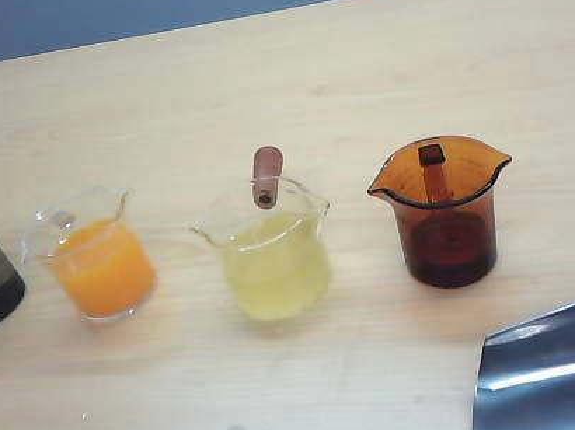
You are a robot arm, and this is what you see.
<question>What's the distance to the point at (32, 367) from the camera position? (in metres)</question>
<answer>0.375 m.</answer>
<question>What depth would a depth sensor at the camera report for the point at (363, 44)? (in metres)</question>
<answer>0.583 m.</answer>
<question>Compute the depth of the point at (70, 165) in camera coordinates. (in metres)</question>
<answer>0.548 m.</answer>
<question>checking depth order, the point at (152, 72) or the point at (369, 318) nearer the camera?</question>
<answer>The point at (369, 318).</answer>
